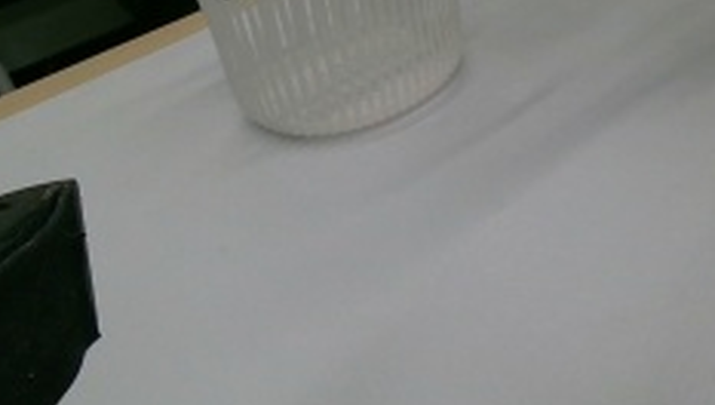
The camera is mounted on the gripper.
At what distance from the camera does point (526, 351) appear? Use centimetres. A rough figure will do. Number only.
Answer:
20
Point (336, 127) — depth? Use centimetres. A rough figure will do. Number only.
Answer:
32
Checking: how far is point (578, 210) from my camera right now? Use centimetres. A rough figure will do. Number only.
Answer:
25
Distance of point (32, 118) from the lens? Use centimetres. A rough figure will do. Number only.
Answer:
41
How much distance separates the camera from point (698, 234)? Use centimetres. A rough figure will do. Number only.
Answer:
23
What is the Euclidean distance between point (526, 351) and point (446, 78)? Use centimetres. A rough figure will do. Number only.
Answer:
17
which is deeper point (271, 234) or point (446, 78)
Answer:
point (446, 78)
